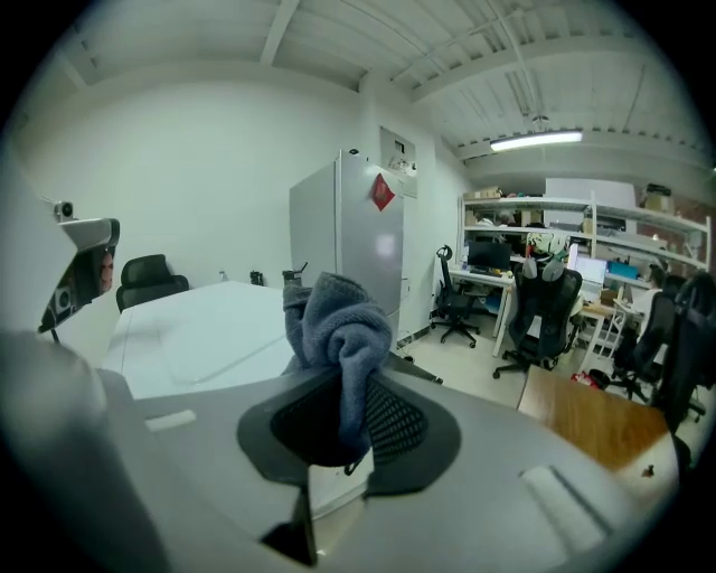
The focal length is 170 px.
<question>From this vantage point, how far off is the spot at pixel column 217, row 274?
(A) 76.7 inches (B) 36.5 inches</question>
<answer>(B) 36.5 inches</answer>
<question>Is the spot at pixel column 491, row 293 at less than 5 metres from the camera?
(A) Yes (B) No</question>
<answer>(A) Yes</answer>
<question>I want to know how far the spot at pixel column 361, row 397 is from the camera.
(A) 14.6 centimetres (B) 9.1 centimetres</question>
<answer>(B) 9.1 centimetres</answer>
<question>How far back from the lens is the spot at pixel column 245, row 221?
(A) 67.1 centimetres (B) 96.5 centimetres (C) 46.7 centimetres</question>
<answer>(B) 96.5 centimetres</answer>
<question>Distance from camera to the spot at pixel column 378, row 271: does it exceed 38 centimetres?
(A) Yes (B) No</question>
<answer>(A) Yes</answer>
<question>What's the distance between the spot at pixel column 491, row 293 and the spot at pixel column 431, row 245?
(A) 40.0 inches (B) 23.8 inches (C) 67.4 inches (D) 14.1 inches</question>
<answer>(C) 67.4 inches</answer>
